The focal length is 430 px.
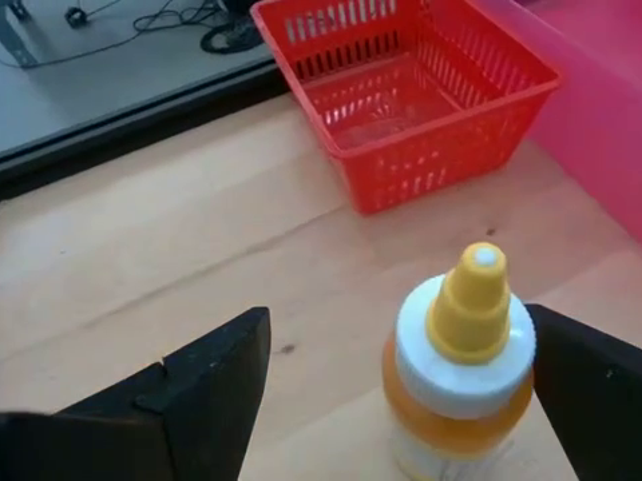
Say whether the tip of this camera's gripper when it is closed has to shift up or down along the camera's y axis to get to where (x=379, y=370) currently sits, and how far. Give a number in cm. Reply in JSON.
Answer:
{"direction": "down", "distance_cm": 3.3}

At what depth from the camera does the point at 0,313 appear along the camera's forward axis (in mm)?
222

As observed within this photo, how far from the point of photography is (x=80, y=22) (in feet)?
7.589

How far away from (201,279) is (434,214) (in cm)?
12.1

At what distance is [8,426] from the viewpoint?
0.125 feet

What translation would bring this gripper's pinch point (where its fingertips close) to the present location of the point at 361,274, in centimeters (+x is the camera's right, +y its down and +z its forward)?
(0.1, -0.4, 9.5)

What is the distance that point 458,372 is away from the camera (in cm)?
8.2

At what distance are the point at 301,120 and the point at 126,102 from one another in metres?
1.786

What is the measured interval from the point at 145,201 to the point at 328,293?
0.127 metres

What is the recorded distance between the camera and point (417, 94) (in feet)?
0.888

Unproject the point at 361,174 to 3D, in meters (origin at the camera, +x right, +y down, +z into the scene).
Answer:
(0.018, -0.029, 0.187)

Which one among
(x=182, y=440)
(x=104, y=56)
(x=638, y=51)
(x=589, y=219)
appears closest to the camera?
(x=182, y=440)

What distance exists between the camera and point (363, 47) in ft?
0.929

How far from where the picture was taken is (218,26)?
2.073 metres

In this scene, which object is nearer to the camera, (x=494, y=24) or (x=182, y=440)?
(x=182, y=440)

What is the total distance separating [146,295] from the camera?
21.5 centimetres

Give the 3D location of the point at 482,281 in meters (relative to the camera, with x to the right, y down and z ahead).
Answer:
(0.027, 0.007, 0.070)

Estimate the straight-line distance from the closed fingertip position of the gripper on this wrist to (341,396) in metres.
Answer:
0.076

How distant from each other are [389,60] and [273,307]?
18.9cm

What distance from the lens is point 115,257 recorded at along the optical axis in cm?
23.2

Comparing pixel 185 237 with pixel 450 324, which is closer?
pixel 450 324

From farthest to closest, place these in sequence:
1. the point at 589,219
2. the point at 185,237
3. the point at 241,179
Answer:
1. the point at 241,179
2. the point at 185,237
3. the point at 589,219

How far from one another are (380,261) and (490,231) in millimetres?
56

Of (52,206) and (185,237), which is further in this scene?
(52,206)

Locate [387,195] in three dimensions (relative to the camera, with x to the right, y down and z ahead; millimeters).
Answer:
(32, -22, 208)

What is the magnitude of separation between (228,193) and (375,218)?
0.086 metres

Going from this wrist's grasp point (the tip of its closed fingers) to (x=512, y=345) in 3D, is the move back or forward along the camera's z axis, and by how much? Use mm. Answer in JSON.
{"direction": "back", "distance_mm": 25}
